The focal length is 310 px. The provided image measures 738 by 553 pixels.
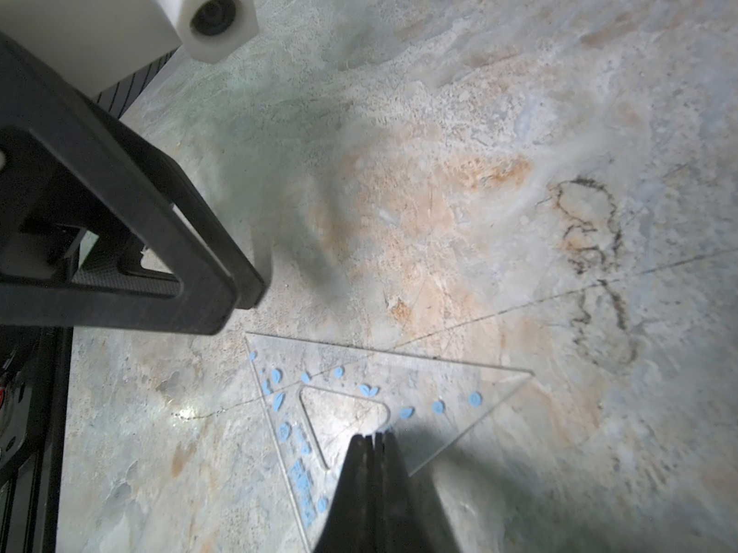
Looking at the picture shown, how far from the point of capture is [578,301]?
8.8cm

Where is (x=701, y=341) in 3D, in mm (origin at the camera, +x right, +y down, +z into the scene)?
(79, 14, 74)

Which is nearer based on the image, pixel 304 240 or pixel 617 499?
pixel 617 499

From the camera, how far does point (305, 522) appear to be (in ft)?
0.344

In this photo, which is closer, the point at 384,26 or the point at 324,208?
the point at 324,208

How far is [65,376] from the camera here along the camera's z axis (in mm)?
225

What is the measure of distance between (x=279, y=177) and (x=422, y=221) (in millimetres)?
93

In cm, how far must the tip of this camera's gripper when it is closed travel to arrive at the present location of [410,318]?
4.1

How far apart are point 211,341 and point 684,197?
0.616 feet

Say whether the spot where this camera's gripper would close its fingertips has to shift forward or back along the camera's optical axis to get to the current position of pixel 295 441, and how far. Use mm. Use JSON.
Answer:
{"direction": "forward", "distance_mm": 20}

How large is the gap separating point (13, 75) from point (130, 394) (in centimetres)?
16.0

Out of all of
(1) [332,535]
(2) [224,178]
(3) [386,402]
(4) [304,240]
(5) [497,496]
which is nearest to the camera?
(1) [332,535]

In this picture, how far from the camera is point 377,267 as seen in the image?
122mm

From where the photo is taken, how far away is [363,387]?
0.110m

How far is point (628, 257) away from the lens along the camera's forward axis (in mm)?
86

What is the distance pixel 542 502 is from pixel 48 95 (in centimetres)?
15.3

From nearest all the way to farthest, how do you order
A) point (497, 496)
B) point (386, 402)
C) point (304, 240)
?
point (497, 496)
point (386, 402)
point (304, 240)

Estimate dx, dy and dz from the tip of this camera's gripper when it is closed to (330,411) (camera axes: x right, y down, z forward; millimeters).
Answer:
(-14, -4, 17)

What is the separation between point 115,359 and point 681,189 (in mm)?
281

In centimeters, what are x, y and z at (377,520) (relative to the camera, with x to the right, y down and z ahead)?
(0.2, 4.9, 6.8)

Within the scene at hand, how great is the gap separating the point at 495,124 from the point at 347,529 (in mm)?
126

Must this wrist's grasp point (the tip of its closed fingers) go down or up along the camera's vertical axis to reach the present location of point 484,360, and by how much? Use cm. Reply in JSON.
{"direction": "up", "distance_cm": 2.6}

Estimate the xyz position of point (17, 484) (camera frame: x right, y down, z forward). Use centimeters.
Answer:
(-23.0, 12.6, 20.3)

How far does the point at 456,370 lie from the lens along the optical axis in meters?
0.097

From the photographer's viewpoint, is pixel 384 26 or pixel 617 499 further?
pixel 384 26

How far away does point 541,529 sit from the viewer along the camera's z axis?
0.077 m

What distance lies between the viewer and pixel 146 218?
8.7 cm
